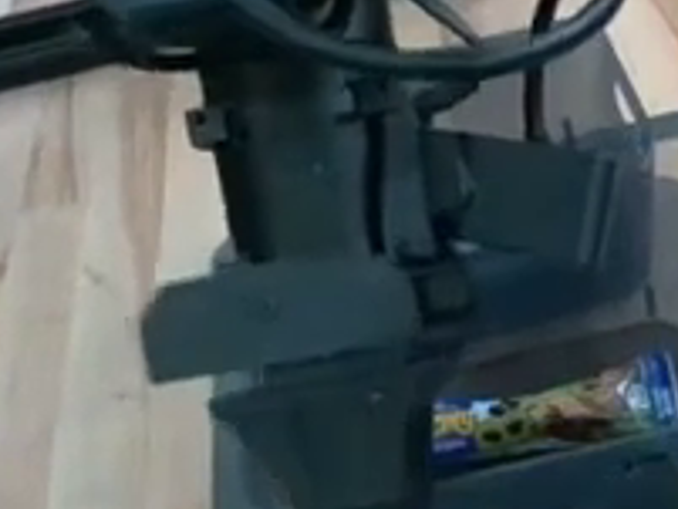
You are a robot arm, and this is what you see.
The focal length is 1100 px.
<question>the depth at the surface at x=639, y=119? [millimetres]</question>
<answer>628</answer>
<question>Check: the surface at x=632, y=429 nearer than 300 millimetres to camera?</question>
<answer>No.</answer>
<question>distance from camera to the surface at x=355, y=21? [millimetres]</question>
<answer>289</answer>
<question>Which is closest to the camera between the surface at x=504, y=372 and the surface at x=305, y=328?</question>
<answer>surface at x=305, y=328</answer>
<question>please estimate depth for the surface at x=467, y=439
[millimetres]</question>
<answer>453</answer>
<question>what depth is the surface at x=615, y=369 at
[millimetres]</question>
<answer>477</answer>
